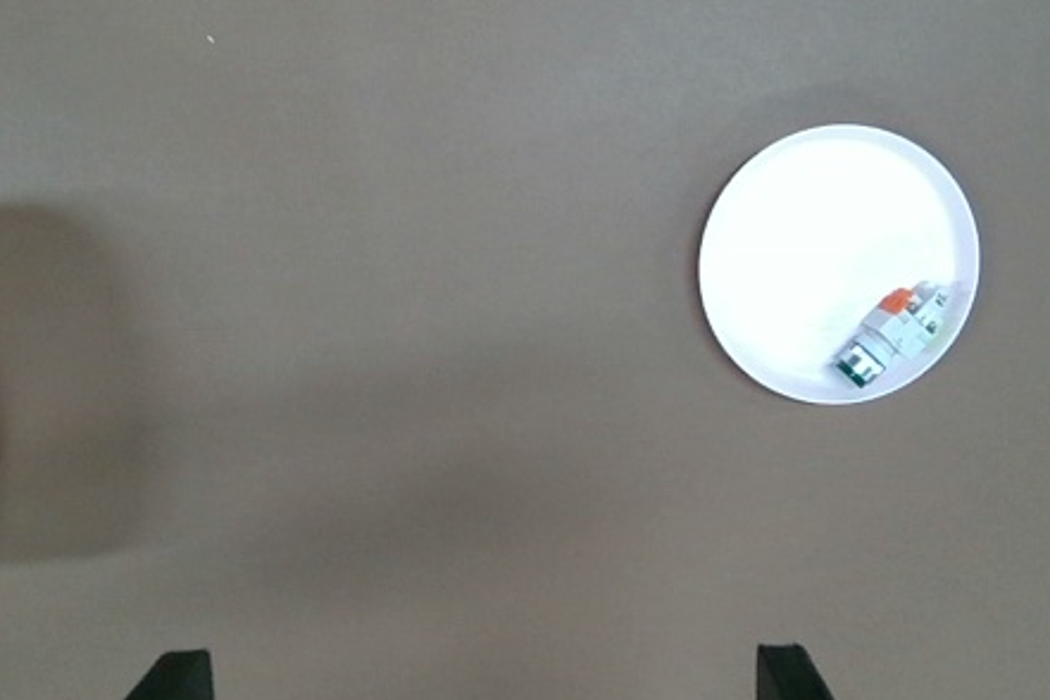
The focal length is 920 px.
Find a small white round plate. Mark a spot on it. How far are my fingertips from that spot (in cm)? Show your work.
Where the fingertips would meet: pixel (485, 665), depth: about 16.4 cm
Small white round plate: pixel (839, 217), depth: about 61.5 cm
Ahead = object depth - fingertip depth = 61.5 - 16.4 = 45.1 cm
Right of the fingertips: about 20.7 cm
Down from the fingertips: about -13.5 cm
Total distance = sqrt(ahead^2 + right^2 + down^2) = sqrt(45.1^2 + 20.7^2 + (-13.5)^2) = 51.4 cm
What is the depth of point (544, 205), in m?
0.621
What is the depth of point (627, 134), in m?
0.614
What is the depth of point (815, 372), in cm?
62.9
